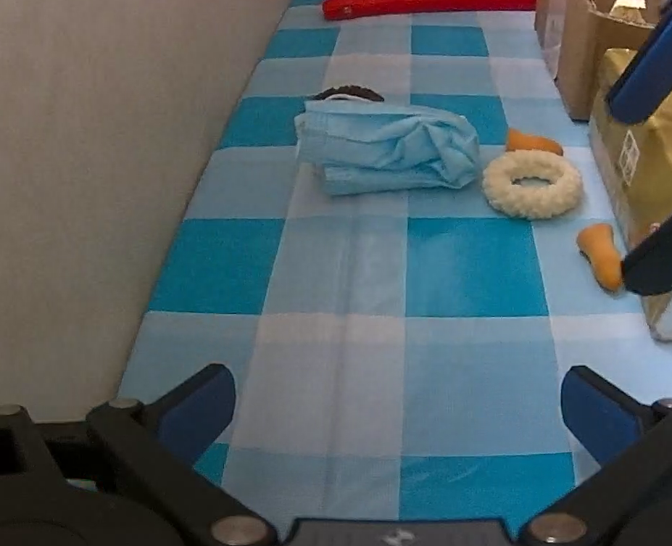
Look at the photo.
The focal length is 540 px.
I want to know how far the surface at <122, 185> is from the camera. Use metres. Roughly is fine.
0.20 metres
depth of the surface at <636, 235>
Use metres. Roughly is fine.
0.20 metres
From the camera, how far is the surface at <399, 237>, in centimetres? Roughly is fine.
23 centimetres
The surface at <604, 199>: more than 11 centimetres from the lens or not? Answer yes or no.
Yes
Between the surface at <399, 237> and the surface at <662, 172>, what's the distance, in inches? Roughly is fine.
4 inches
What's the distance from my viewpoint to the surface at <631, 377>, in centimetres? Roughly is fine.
17 centimetres
